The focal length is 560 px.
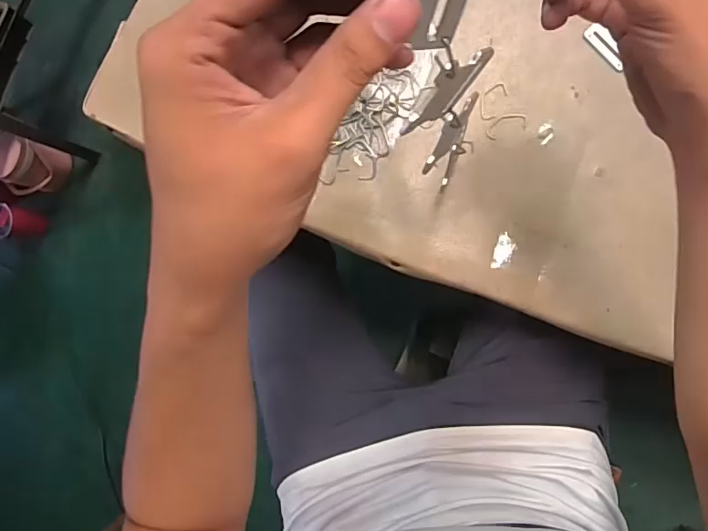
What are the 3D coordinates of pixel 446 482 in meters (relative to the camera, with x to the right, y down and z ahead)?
(0.071, 0.186, 0.445)

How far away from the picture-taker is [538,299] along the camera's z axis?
0.46m

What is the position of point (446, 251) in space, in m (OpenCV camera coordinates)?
(0.078, -0.011, 0.472)

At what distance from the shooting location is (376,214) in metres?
0.48

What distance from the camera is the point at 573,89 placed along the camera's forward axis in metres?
0.46

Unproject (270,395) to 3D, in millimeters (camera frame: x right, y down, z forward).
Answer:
(-89, 139, 581)

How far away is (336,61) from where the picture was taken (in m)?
0.17

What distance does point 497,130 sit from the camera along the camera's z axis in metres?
0.47

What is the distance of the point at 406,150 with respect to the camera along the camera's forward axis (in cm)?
47.3

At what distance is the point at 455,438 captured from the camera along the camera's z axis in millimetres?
491

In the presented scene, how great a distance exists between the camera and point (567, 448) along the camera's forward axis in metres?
0.48

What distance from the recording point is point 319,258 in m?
0.74
